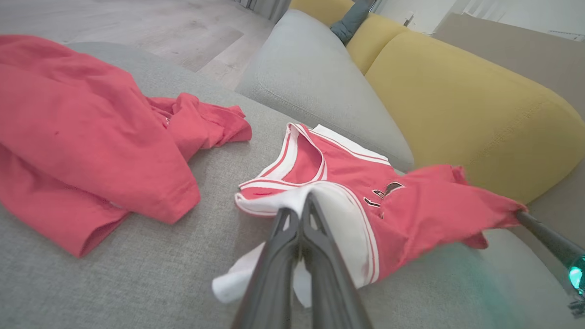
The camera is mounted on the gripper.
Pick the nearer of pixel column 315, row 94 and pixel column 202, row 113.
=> It's pixel column 202, row 113.
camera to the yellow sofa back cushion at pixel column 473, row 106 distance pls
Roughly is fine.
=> Close to 0.66 m.
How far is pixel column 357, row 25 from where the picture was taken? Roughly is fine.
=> Roughly 2.13 m.
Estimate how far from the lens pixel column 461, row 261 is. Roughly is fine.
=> I'd estimate 0.31 m.
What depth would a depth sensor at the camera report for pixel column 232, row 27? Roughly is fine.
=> Looks like 2.15 m.
